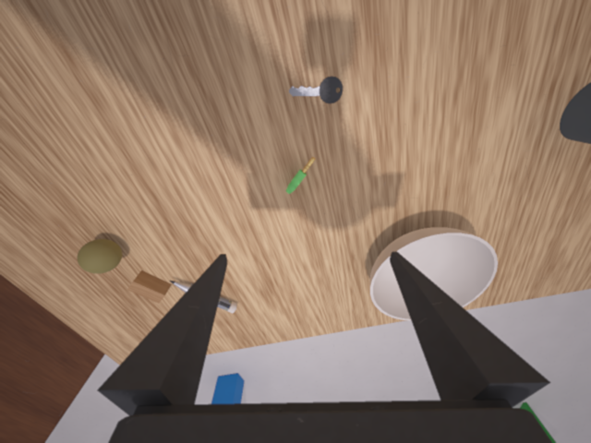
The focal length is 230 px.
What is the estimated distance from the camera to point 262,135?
8.54 inches

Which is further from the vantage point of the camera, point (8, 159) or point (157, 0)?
point (8, 159)

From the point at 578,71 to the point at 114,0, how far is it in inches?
14.77

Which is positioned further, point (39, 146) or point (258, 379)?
point (258, 379)

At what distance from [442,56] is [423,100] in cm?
3.2

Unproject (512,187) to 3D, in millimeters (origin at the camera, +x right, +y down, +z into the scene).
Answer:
(237, -37, 250)

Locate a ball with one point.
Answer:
(99, 256)

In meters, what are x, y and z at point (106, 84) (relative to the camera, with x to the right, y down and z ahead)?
(-0.160, -0.116, 0.193)

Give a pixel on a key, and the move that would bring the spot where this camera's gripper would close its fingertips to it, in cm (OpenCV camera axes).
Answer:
(321, 90), offset (1.4, -13.6, 4.4)

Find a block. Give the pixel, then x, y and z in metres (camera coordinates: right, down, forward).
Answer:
[150, 286], at (-0.189, 0.085, 0.296)

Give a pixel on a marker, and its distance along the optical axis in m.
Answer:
(223,302), 0.324 m

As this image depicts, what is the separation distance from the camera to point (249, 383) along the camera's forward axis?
67.80 inches

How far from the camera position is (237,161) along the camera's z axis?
0.229 metres

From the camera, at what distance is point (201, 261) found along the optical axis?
0.298 metres

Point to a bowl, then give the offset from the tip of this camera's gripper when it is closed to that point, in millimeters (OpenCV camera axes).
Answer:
(440, 262), offset (181, 31, 147)

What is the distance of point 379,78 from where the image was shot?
19.5 centimetres

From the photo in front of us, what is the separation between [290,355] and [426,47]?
5.602 feet

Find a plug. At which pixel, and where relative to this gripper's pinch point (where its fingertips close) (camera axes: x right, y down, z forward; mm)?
[299,177], offset (-5, -68, 78)

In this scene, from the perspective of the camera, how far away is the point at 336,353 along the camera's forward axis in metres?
1.522

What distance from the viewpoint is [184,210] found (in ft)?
0.847

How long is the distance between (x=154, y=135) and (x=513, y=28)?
31.4cm

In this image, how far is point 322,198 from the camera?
253 mm

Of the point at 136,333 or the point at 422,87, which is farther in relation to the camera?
the point at 136,333
